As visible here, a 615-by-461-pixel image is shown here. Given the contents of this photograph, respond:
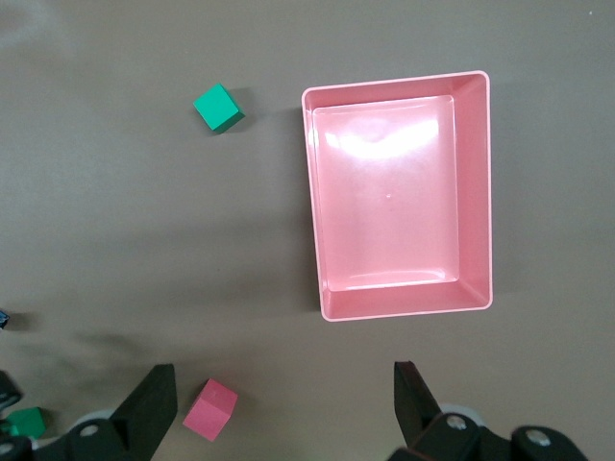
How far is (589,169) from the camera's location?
57.7 centimetres

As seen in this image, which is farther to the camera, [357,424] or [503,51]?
[357,424]

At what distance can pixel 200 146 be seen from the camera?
593 mm

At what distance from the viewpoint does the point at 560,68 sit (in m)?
0.553

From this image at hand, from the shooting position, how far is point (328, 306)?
55.4 centimetres

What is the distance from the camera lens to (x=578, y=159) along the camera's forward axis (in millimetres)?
575

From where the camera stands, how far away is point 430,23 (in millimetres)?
548

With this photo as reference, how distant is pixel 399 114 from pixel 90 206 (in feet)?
1.717

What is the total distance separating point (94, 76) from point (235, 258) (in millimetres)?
363

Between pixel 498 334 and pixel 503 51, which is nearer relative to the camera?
pixel 503 51

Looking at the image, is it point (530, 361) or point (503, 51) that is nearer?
point (503, 51)

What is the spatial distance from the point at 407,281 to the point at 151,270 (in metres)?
0.434

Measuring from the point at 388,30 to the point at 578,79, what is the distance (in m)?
0.295

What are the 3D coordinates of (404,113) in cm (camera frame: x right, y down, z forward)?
(14.5, -18.2, 57.0)

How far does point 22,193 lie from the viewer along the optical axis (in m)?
0.615

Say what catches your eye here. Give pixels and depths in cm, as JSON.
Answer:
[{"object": "pink bin", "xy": [475, 192], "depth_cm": 53.0}]

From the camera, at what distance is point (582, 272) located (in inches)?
23.85

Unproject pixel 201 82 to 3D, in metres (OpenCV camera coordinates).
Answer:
(-0.168, -0.233, 0.575)
